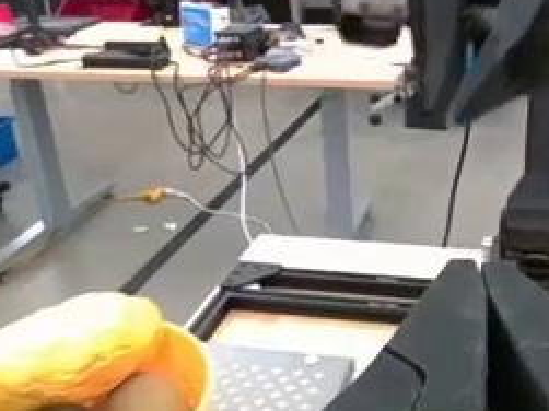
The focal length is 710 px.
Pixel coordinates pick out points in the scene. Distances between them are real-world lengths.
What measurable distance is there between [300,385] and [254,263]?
1.474 feet

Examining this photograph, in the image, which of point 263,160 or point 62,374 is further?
point 263,160

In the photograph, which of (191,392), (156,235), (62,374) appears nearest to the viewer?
(62,374)

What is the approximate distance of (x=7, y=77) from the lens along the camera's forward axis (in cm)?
238.8

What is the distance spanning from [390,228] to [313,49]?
836mm

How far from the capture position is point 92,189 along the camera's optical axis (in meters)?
3.401

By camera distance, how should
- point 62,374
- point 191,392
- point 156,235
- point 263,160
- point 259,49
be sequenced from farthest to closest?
point 263,160
point 156,235
point 259,49
point 191,392
point 62,374

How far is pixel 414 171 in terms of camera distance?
3.306 metres

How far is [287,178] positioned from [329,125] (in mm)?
857

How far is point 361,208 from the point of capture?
9.432 ft

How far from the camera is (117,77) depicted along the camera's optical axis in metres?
2.253

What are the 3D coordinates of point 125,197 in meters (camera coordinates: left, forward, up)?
(0.632, 3.323, 0.038)

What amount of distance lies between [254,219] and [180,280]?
0.472 meters

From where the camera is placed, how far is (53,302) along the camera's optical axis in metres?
2.614

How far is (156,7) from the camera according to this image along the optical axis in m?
2.863

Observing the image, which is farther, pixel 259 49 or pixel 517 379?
pixel 259 49

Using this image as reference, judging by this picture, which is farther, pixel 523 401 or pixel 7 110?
pixel 7 110

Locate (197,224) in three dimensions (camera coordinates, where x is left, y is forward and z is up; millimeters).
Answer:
(294, 3031, -73)

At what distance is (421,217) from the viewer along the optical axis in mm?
2888

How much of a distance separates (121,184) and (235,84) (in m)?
1.457

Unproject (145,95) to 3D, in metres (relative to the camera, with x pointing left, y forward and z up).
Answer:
(0.778, 4.670, 0.699)

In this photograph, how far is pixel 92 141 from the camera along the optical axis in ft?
13.132

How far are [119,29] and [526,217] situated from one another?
225.9 cm
